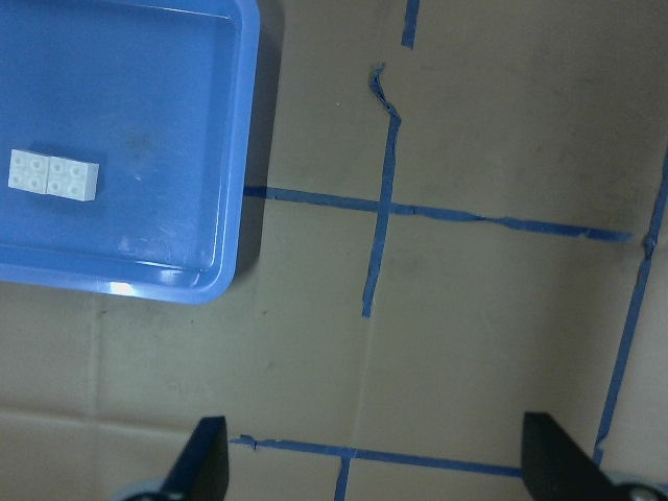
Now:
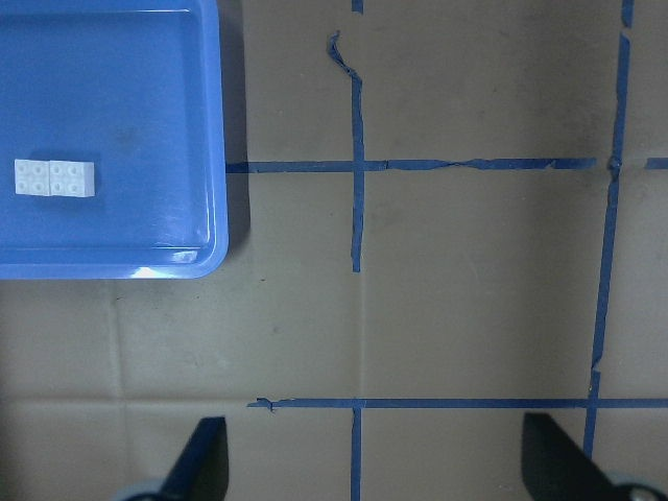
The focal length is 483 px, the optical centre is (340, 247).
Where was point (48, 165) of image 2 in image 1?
[48, 161]
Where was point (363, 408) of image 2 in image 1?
[353, 458]
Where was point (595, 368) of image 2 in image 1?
[599, 445]
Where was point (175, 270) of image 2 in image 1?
[173, 293]
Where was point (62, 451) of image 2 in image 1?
[21, 465]
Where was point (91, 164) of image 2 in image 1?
[95, 166]
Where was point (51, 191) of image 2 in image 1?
[48, 189]
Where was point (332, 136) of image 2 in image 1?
[361, 172]
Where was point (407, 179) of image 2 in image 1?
[433, 228]
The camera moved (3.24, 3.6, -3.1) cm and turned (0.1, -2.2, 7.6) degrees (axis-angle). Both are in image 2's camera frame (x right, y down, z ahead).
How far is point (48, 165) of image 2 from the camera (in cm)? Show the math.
Same point in image 1: (48, 161)
Lens distortion: small
Without the rotation = (48, 161) rotated by (-0.1, 2.2, -7.6) degrees = (64, 201)
Parallax in y = 201 - 165 = 36 px
Pixels from centre = 201 - 247 = -46 px
Depth = (focal length * move down - pixels from centre * move ahead) / parallax = (483 * 3.6 - (-46) * (-3.1)) / 36 = (1738.8 - 142.6) / 36 = 1596.2 / 36 = 44.3 cm
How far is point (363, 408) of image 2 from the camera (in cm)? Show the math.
Same point in image 1: (353, 458)
Lens distortion: small
Without the rotation = (353, 458) rotated by (-0.1, 2.2, -7.6) degrees = (400, 455)
Parallax in y = 455 - 408 = 47 px
Pixels from centre = 455 - 247 = 208 px
Depth = (focal length * move down - pixels from centre * move ahead) / parallax = (483 * 3.6 - 208 * (-3.1)) / 47 = (1738.8 - (-644.8)) / 47 = 2383.6 / 47 = 50.7 cm
